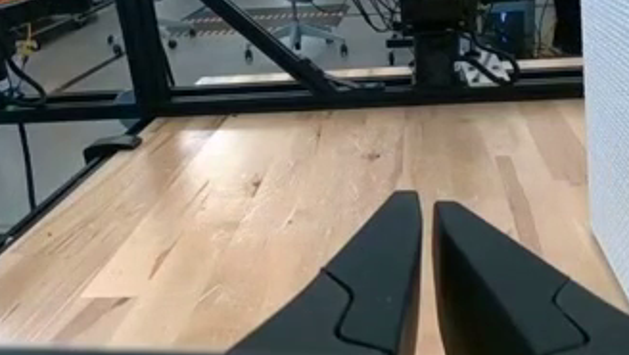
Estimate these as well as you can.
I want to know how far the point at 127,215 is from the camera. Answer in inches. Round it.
22
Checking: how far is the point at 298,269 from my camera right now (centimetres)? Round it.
45
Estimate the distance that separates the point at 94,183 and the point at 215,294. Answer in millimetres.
264
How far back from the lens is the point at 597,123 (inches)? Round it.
15
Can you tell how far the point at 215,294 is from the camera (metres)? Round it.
0.43
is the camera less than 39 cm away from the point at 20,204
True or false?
False
